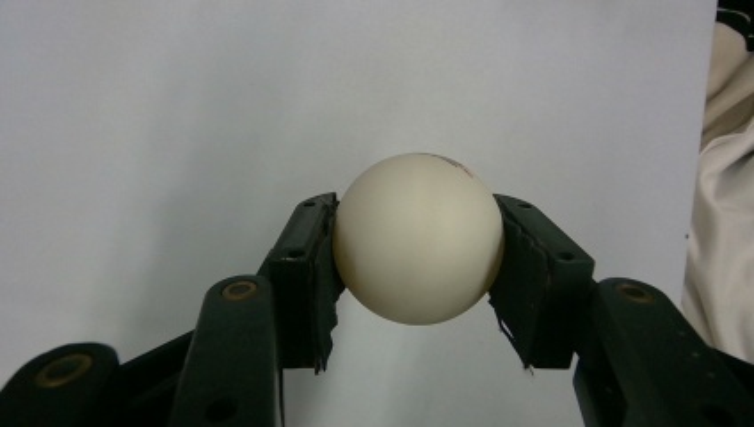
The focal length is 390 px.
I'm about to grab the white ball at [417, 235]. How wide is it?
About 3.3 centimeters.
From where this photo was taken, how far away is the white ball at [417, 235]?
Around 6.9 centimeters.
